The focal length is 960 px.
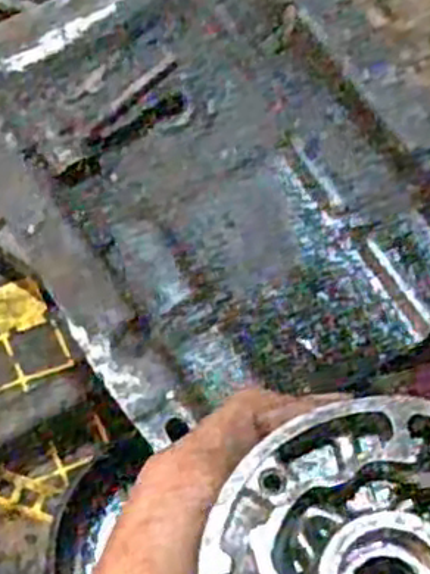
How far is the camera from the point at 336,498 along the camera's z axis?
0.266 meters

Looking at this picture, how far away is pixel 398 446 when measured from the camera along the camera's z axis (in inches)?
9.99

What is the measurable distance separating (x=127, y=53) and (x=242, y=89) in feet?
0.174

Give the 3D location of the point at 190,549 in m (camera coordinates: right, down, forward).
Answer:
(-0.006, 0.068, 0.243)

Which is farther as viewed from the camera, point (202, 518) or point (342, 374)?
point (342, 374)

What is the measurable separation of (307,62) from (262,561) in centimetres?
25.2

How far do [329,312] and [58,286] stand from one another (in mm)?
110

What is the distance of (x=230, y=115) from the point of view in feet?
1.406

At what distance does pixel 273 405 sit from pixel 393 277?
0.147 metres

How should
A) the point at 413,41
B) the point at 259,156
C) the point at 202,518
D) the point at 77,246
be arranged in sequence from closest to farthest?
the point at 202,518, the point at 77,246, the point at 259,156, the point at 413,41

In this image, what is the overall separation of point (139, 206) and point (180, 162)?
2.8 centimetres

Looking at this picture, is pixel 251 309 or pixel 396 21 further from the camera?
pixel 396 21

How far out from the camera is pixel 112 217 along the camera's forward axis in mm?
405

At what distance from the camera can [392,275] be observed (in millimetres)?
401

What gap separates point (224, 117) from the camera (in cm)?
42.8

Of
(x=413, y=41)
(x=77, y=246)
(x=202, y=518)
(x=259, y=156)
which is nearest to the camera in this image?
(x=202, y=518)

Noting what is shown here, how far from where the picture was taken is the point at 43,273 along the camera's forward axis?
37.9 cm

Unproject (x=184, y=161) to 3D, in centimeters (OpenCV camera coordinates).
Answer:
(-1.3, -5.4, 42.1)

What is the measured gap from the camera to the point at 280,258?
40.7cm

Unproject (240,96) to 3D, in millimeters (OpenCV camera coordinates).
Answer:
(11, -83, 431)

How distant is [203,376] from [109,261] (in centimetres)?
6.1

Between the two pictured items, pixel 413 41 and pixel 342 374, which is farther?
pixel 413 41

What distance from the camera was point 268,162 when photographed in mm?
423
